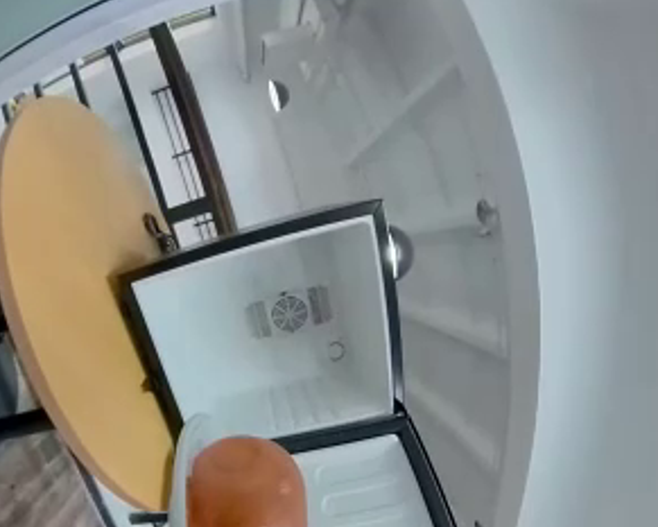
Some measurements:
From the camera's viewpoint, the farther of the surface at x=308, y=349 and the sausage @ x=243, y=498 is the surface at x=308, y=349.
